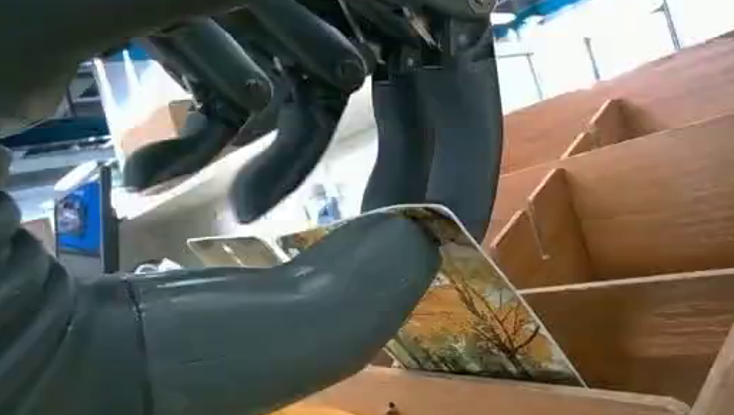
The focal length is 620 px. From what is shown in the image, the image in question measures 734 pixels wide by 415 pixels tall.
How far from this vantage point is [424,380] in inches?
6.33

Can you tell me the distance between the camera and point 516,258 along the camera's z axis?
0.21 m

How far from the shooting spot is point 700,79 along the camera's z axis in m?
0.22

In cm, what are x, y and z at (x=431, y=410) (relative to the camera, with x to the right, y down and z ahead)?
(1.8, 5.3, 16.3)

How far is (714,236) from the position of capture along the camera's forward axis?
0.19m

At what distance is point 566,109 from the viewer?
10.88 inches

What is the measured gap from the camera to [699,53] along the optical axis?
21.7 centimetres

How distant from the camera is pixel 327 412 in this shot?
217 millimetres

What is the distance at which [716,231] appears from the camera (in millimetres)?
187

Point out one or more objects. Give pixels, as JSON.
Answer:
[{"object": "card", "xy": [480, 318]}]

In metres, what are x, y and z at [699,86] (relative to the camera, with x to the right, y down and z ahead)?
(0.128, -0.047, 0.220)
